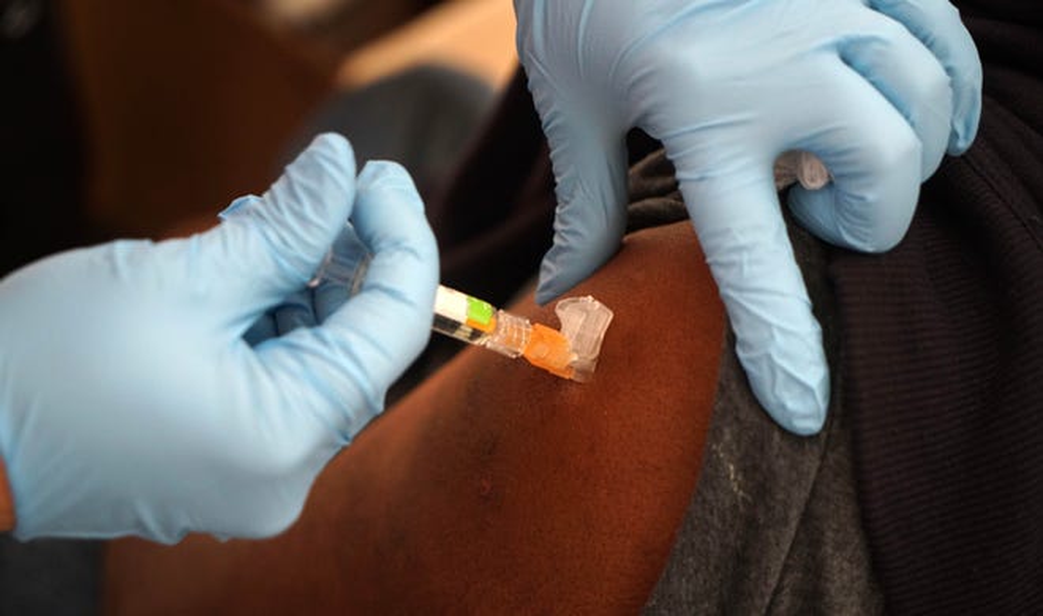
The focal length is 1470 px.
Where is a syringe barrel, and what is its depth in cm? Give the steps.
Pixel: (479, 323)
Edge pixels: (435, 304), (527, 343)
Span in the image = √((527 − 435)² + (343 − 304)²) = 100 px
True span ≈ 2.4 cm
Depth = focal length × true span ÷ span in the image = 1470 × 2.4 ÷ 100 = 35.3 cm
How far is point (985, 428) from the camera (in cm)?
34.1
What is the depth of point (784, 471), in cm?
34.0
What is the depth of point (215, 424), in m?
0.32
